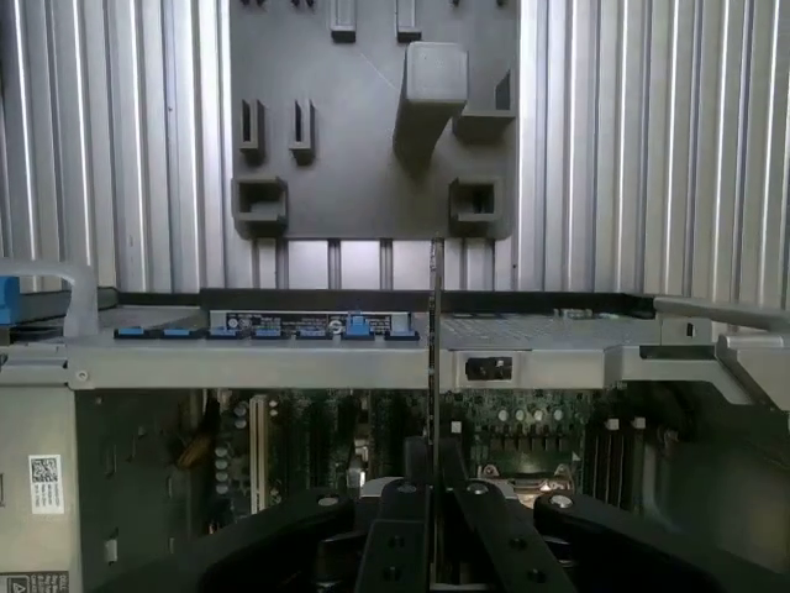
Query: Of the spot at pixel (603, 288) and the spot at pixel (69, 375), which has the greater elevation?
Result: The spot at pixel (69, 375)
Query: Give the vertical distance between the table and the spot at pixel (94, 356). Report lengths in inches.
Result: 6.7 inches
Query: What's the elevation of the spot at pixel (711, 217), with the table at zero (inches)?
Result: 0.0 inches
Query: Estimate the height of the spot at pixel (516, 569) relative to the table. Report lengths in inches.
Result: 11.8 inches
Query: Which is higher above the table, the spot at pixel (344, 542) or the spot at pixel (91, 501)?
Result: The spot at pixel (344, 542)
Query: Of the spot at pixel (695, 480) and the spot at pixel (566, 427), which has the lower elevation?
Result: The spot at pixel (566, 427)
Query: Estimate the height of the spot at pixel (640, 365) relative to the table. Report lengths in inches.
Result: 6.1 inches
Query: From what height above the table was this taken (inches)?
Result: 14.6 inches
